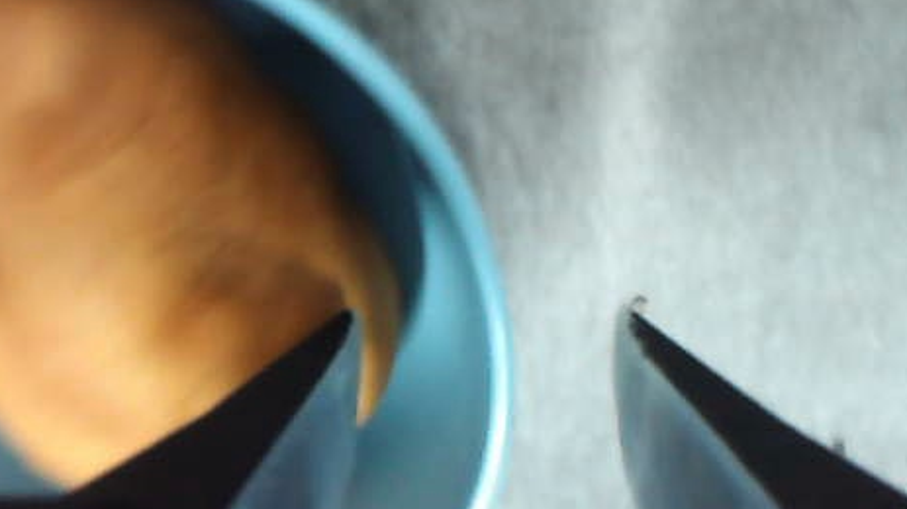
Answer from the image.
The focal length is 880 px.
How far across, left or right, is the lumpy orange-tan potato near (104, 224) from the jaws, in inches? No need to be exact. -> left: 2 inches
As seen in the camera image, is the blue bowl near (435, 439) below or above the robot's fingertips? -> below
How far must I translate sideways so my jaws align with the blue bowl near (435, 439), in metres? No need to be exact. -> left: 0.01 metres
